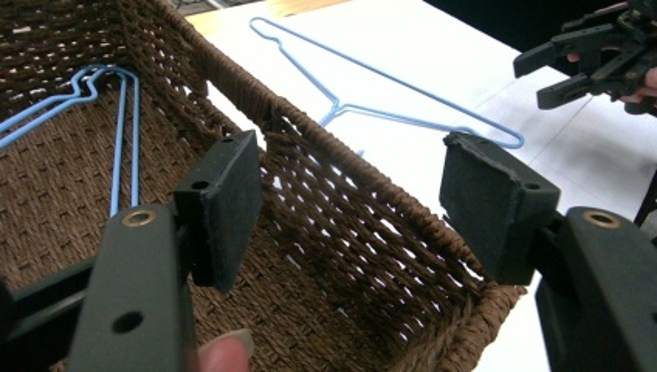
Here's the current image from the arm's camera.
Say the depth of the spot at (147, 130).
30.6 cm
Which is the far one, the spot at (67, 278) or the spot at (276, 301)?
the spot at (276, 301)
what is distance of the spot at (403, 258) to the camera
16.4 cm
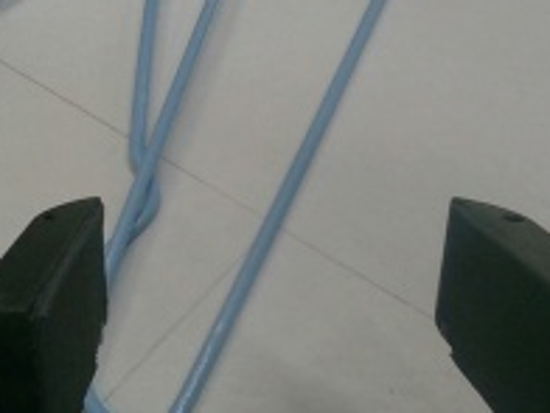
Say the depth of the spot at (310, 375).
14.9 cm
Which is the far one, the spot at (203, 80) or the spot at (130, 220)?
the spot at (203, 80)
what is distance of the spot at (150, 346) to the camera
15.4 cm
